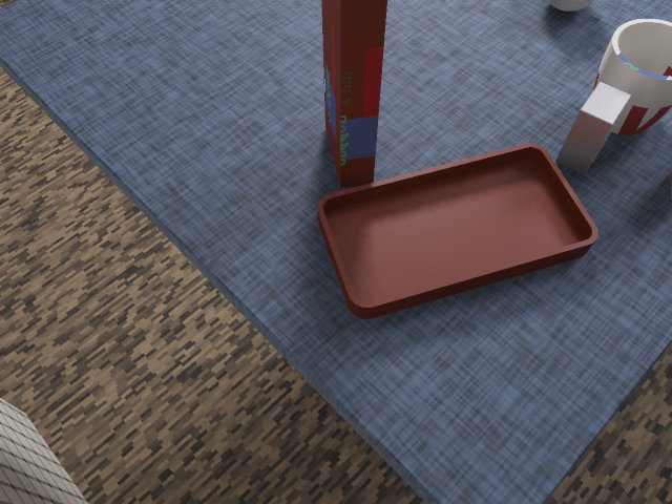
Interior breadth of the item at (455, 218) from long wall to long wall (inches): 4
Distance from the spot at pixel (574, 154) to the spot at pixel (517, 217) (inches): 3
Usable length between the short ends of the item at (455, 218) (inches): 8
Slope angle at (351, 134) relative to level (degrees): 90
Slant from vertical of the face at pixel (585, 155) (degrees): 0
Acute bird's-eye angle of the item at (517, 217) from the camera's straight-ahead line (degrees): 73
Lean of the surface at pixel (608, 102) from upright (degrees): 90
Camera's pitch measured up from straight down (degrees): 31
